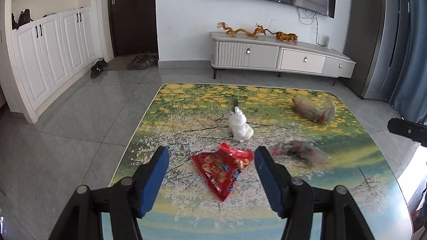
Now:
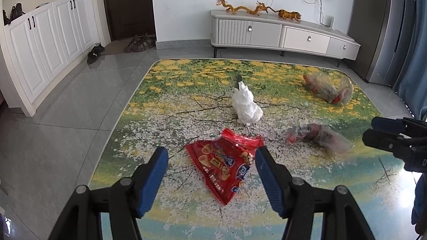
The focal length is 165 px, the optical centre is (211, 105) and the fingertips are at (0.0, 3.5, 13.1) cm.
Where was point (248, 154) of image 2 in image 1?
[239, 161]
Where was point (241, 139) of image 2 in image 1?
[235, 151]
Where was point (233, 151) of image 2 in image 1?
[228, 159]
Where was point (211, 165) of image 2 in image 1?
[212, 171]
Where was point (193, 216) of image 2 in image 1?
[197, 210]
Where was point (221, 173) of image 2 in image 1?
[219, 177]
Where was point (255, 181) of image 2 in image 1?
[246, 184]
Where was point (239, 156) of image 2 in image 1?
[233, 163]
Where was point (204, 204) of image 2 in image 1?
[206, 200]
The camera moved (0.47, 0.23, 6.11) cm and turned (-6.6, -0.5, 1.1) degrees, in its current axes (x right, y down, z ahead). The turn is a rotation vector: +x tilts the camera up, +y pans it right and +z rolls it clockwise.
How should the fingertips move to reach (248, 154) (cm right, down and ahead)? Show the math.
In image 1: (239, 161)
Lens distortion: too large to triangulate
Depth by eye ≈ 14.4 cm
Right of the camera ≈ 3.4 cm
Down from the camera ≈ 4.5 cm
From the fingertips = (right, down, depth) - fingertips = (3.4, 4.5, 14.4) - (0.0, 3.5, 13.1) = (3.4, 1.0, 1.3) cm
Between the fingers? maybe
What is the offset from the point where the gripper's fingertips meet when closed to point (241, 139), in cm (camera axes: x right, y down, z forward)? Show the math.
In image 1: (235, 151)
Lens distortion: small
Corrected for the turn = (235, 151) rotated by (6.6, 0.5, -1.1) degrees = (237, 131)
Disparity in y = 131 - 139 = -8 px, too small to triangulate
Depth by eye ≈ 15.4 cm
Right of the camera ≈ 2.9 cm
Down from the camera ≈ 3.3 cm
From the fingertips = (right, down, depth) - fingertips = (2.9, 3.3, 15.4) - (0.0, 3.5, 13.1) = (2.9, -0.2, 2.3) cm
Between the fingers? no
